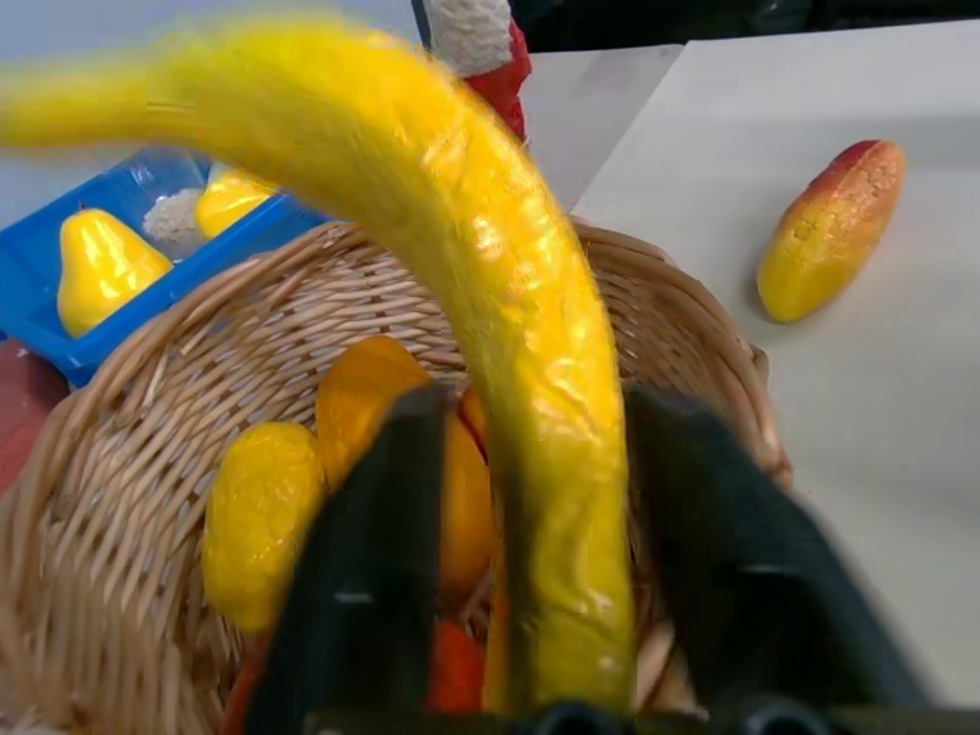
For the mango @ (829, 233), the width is 0.04 meters.
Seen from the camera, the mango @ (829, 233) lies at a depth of 0.27 meters.
